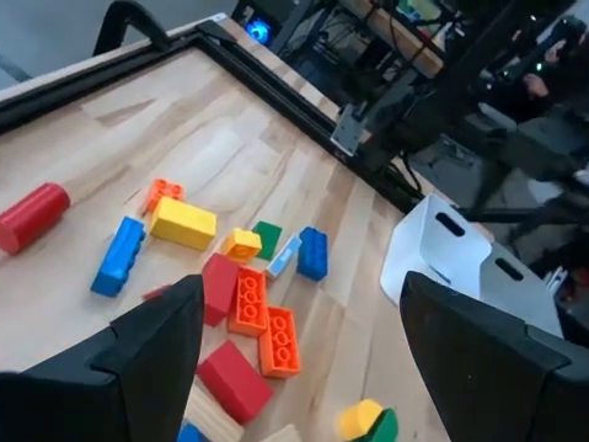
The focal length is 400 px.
How wide should I open the fingers to get around the red block near (234,382), in centimeters? Round it. Spell it out.
Four centimetres
Guess the length of the red block near (234,382). (in centimeters) Round it. Spell it out.
Six centimetres
Range to the blue brick near (111,277), in centimeters? Round it. Spell it out.
Thirty-two centimetres
